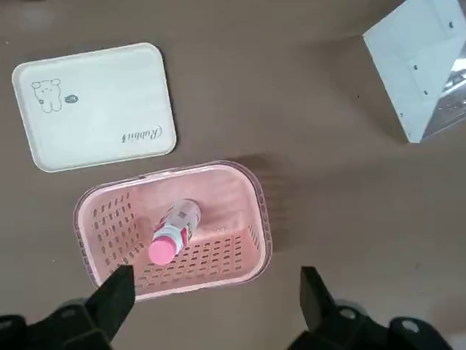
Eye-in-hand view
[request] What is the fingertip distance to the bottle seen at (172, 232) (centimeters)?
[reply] About 29.2 cm from the bottle seen at (172, 232).
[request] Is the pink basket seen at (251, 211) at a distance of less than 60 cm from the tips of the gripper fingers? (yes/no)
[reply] Yes.
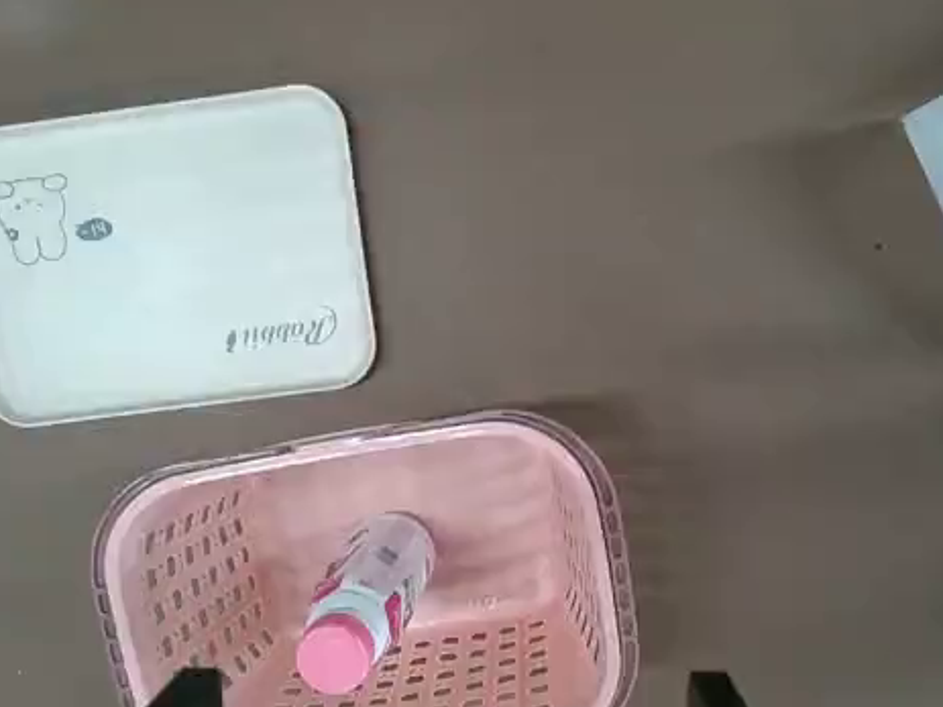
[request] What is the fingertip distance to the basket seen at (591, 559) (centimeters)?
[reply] About 29.3 cm from the basket seen at (591, 559).
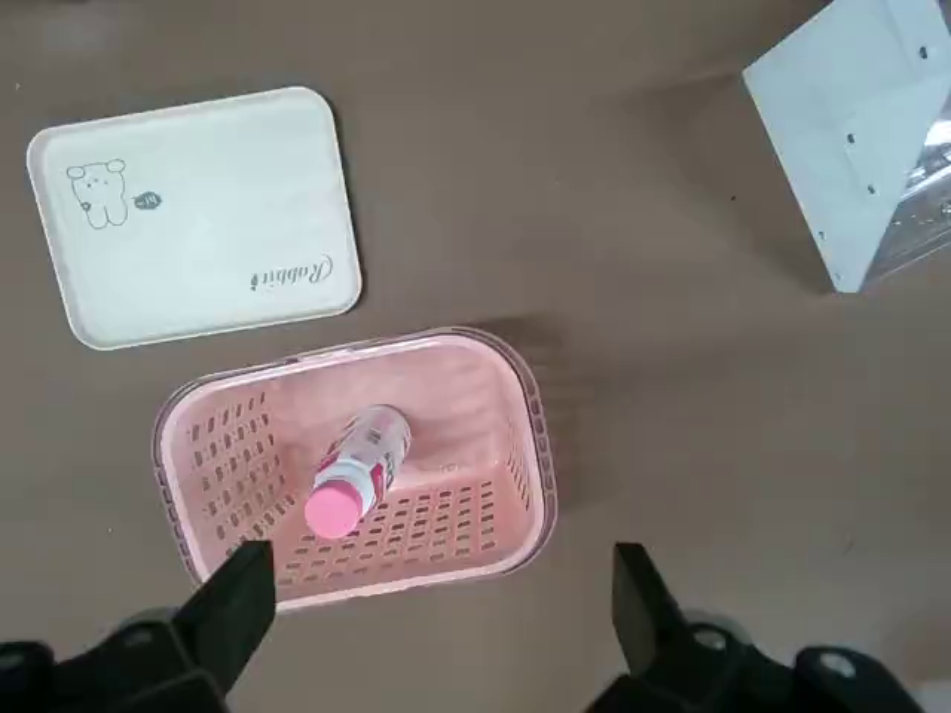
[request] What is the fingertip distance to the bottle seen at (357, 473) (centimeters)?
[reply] About 29.1 cm from the bottle seen at (357, 473).
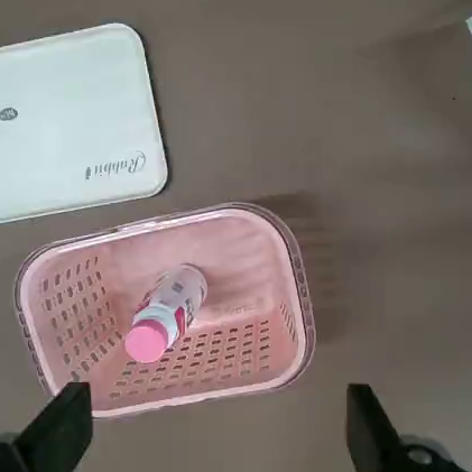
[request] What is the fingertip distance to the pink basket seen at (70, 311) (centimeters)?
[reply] About 41.4 cm from the pink basket seen at (70, 311).
